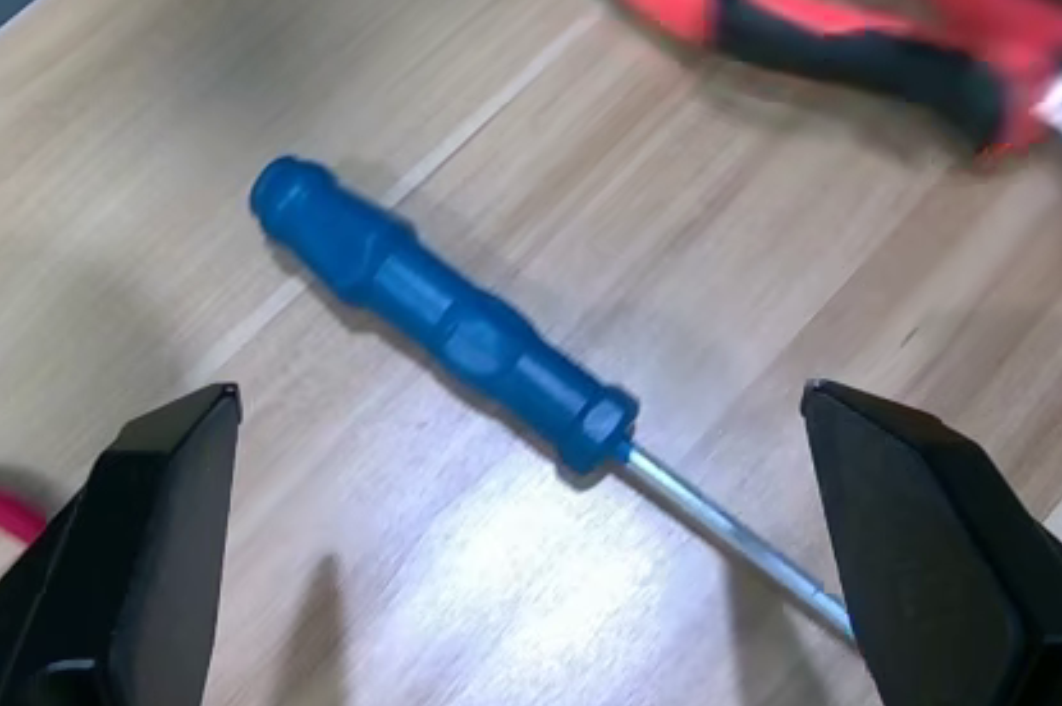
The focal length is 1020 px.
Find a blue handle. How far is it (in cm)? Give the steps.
Location: (369, 259)
Endpoints: (260, 177), (626, 447)
Size in the image = √((626 − 260)² + (447 − 177)²) = 455 px
Physical size ≈ 9.4 cm
Depth = focal length × physical size ÷ size in the image = 1020 × 9.4 ÷ 455 = 21.1 cm
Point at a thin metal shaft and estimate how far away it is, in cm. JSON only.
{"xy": [658, 479], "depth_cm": 20.4}
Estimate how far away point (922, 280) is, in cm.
22.0
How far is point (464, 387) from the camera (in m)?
0.213
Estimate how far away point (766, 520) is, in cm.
20.8
